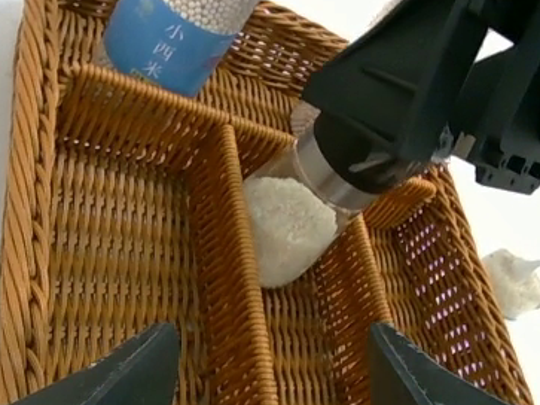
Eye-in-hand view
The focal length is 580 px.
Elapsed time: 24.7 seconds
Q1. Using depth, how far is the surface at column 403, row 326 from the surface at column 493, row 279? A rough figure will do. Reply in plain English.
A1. ~5 inches

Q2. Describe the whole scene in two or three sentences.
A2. A brown woven basket split into compartments sits on a white surface. A black gripper holds a clear jar of white contents in one compartment, while a container with a blue label stands in another at the back. Some of the compartments in front are empty.

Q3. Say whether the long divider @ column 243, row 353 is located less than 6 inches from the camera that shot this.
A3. Nope.

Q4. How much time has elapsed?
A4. 24.7 seconds

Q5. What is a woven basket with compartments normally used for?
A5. It is used for storing and organizing items in separate sections.

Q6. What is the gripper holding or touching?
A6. A clear jar with white contents

